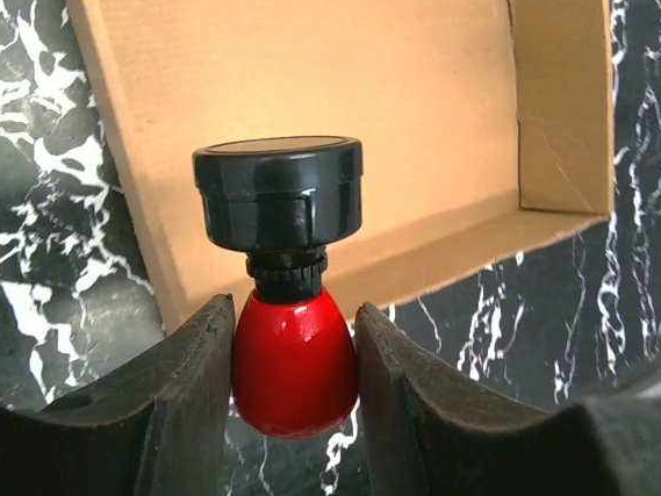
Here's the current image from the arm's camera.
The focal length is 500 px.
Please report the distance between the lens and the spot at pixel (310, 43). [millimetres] Looks like 261 millimetres.
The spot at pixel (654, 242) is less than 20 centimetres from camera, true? No.
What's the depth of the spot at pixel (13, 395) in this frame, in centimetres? Around 21.7 centimetres.
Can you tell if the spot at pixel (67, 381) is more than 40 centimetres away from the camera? No.
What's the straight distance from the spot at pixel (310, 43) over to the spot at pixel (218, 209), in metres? Roughly 0.179 metres.
